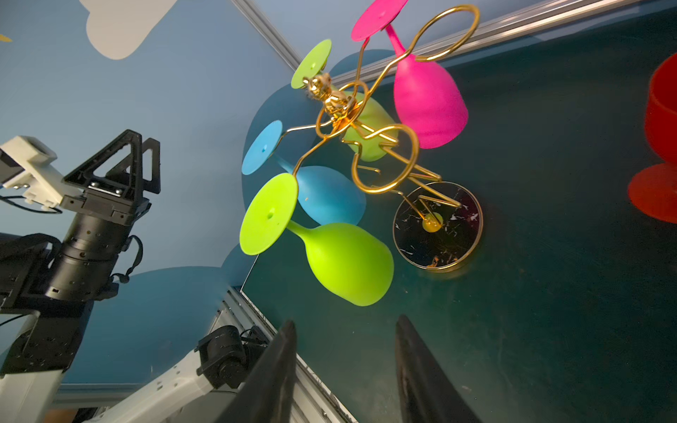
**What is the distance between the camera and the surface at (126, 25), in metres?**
0.558 metres

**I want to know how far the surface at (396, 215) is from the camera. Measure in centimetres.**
47.7 centimetres

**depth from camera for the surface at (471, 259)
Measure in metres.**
0.375 metres

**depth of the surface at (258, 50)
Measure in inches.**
30.3 inches

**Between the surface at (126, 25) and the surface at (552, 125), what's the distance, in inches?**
35.6 inches

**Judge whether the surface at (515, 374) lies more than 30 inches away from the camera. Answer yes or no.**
no

